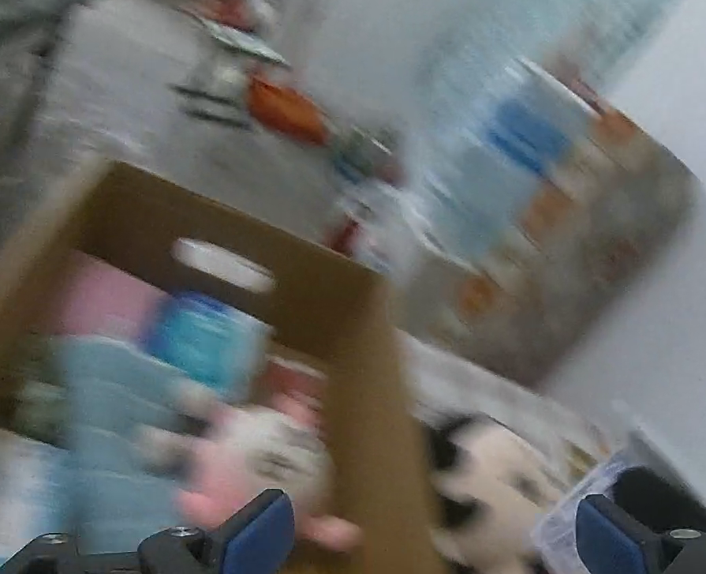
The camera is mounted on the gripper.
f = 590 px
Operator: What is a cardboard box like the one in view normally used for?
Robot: It is normally used for storing or carrying things.
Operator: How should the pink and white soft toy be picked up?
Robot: Gently, around its body
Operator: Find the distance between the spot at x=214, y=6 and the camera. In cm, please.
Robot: Roughly 308.8 cm.
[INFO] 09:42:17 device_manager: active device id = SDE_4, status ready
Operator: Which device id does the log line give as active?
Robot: The active device id is SDE_4.
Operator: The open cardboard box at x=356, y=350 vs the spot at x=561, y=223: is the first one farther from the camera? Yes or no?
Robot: no
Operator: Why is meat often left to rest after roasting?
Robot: So it keeps its juices
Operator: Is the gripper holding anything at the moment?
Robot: No, its fingers are apart and nothing appears to be held between them.
